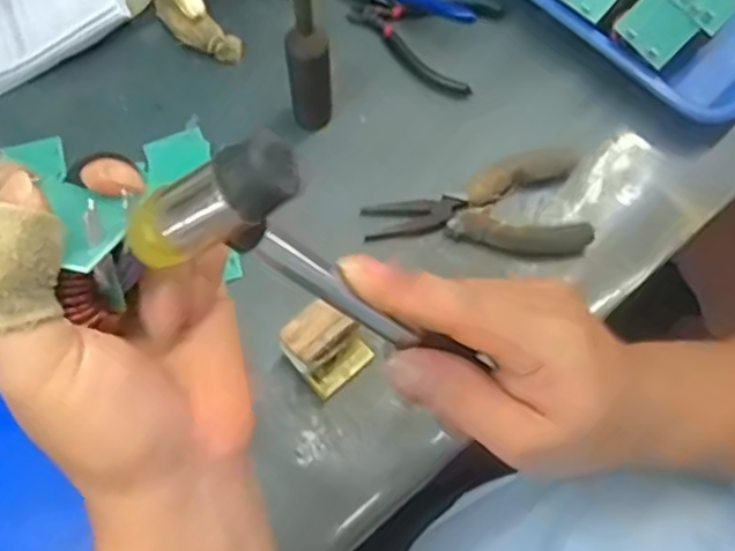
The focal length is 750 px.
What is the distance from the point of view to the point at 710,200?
557 millimetres

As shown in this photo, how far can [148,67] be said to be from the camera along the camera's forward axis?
0.604 meters

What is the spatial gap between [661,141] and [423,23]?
210mm

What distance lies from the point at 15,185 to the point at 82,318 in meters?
0.049

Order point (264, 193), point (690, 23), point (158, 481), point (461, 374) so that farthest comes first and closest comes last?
point (690, 23), point (461, 374), point (158, 481), point (264, 193)

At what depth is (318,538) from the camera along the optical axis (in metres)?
0.505

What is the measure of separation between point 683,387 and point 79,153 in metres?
0.463

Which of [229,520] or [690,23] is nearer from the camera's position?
[229,520]

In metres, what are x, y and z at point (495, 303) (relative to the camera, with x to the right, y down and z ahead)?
(0.047, 0.011, 0.286)

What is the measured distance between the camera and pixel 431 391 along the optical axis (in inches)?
11.99

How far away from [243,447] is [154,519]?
40 mm

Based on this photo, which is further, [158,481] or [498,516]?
[498,516]

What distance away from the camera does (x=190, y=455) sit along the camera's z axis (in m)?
0.251

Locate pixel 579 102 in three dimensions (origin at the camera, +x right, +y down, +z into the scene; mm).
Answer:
(168, -138, 620)

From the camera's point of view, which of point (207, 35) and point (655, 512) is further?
point (207, 35)

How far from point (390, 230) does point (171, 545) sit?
0.331 m

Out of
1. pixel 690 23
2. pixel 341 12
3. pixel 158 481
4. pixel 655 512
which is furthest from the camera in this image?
pixel 341 12

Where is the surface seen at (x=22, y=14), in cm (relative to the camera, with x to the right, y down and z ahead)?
(-27.7, -20.8, 59.0)

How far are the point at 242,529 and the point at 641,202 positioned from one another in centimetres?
41.1

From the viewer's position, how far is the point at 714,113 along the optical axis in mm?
565

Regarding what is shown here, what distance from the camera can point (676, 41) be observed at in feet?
1.834

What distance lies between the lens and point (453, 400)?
11.99 inches

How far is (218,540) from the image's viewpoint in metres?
0.260
